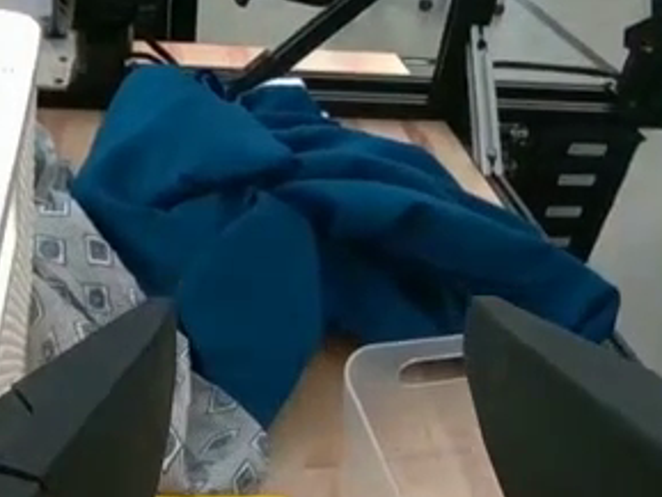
Say how far the point at (649, 179) is from the point at (385, 58). Answer in mm.

2121 mm.

Tell me the distance from the camera to the point at (356, 294). Answer in mm.

475 mm.

depth from camera for the point at (207, 179)
Answer in mm.

446 mm.

What's the distance from my viewpoint to the point at (253, 369)? Answer in mm.

412 mm.

Would the point at (624, 216) be more than 1000 mm from the camera in this shot? Yes or no?

Yes.

